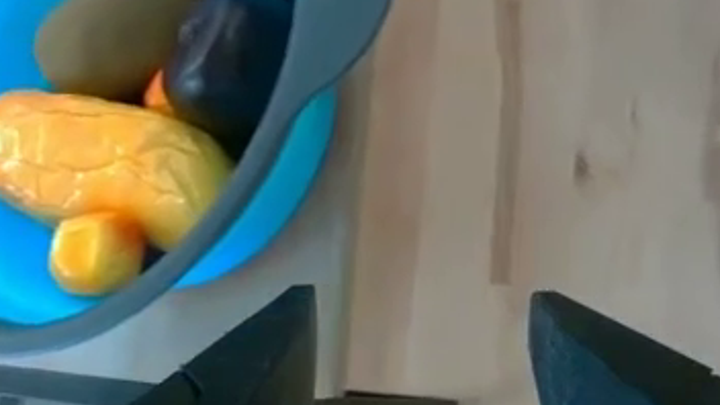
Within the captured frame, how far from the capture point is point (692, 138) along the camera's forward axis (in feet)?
1.134

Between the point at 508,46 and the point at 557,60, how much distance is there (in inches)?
1.26

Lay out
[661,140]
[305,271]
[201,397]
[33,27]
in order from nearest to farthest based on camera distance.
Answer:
1. [201,397]
2. [305,271]
3. [33,27]
4. [661,140]

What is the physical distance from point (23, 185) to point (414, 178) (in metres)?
0.227

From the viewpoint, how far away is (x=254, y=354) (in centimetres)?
8.0

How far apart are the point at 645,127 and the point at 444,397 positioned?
0.183 m

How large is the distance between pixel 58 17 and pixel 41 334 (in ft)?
0.456

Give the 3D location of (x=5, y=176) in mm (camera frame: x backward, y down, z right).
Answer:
(-241, -9, -129)

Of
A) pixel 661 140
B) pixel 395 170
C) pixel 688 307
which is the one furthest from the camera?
pixel 395 170

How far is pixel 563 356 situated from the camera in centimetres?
9.0

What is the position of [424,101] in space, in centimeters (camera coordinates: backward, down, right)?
(-41.5, -6.3, 4.0)

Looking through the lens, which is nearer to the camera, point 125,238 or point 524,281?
point 125,238

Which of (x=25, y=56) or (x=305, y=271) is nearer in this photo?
(x=305, y=271)

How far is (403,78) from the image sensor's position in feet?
1.396

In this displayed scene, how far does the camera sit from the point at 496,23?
40.9 centimetres

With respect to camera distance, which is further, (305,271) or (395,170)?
(395,170)

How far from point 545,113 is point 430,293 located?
12.3cm

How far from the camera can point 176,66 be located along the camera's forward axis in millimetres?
230

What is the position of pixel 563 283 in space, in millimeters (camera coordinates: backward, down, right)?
(-353, 43, 109)

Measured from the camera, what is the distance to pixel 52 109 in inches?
9.46

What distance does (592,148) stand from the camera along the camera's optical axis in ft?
1.198

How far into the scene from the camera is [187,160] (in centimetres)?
23.0

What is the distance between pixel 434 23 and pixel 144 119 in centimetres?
24.4
